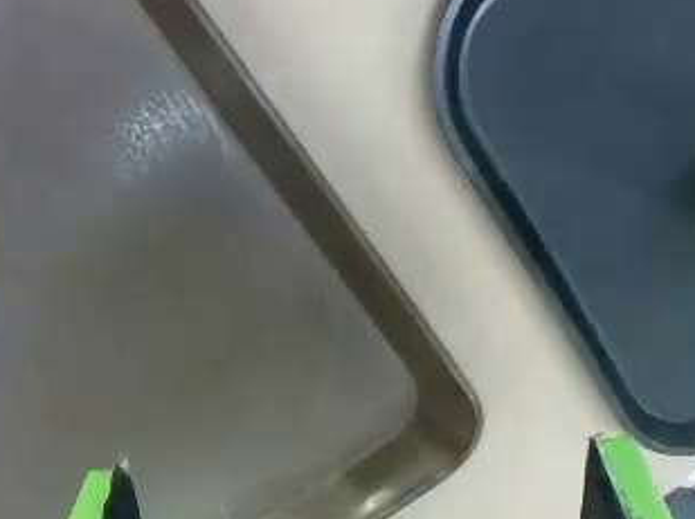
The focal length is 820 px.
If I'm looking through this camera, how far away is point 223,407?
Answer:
340 millimeters
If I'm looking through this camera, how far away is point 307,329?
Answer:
335 millimeters
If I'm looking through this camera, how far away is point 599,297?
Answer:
355 millimeters
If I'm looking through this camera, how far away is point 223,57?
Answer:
294 millimeters
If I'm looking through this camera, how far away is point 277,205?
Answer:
320 millimeters
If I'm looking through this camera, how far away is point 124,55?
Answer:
295 millimeters
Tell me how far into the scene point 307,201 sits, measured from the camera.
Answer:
318 millimeters
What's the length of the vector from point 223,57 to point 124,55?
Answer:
39 millimeters
